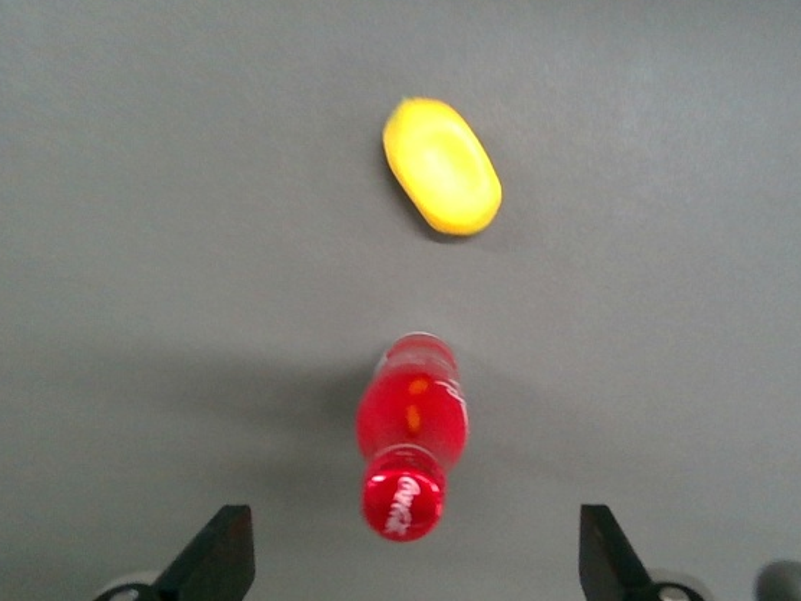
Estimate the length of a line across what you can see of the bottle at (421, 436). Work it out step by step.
Actual span ≈ 4.3 cm
Edge pixels: (358, 441), (466, 433)
Span in pixels = √((466 - 358)² + (441 - 433)²) = 108 px
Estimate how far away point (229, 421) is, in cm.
34.9
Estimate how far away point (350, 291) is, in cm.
34.0
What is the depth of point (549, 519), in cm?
37.2
